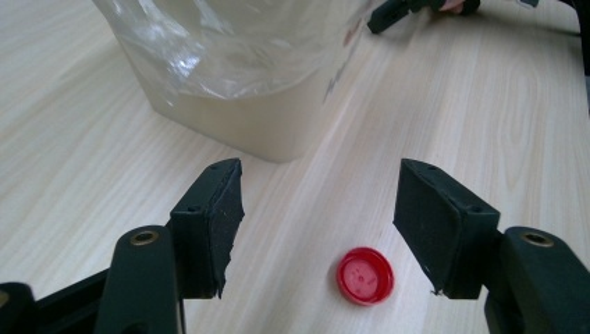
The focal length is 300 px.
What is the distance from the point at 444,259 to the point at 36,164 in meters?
0.257

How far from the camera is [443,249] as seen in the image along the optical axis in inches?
3.01

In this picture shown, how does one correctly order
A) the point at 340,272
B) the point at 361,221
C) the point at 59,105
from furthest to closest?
the point at 59,105 → the point at 361,221 → the point at 340,272

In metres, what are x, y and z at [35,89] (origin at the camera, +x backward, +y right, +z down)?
(-0.246, -0.213, -0.064)

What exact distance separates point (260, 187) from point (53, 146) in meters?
0.155

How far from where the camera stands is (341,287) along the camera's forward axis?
17.3 centimetres

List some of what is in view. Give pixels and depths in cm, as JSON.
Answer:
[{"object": "red bottle cap", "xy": [363, 276], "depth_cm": 18.3}]

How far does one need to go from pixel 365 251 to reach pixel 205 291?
0.419 feet

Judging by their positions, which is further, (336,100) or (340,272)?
(336,100)

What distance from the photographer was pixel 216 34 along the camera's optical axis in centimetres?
13.0

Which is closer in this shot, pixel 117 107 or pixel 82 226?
pixel 82 226

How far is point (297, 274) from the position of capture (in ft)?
0.601

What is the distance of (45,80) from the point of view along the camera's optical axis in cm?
25.3

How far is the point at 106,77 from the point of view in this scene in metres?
0.260

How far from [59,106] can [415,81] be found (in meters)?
0.309

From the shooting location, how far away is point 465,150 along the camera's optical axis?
0.808ft

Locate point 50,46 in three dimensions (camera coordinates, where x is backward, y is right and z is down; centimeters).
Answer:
(-27.5, -22.4, -11.1)

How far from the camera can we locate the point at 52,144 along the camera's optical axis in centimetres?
21.9
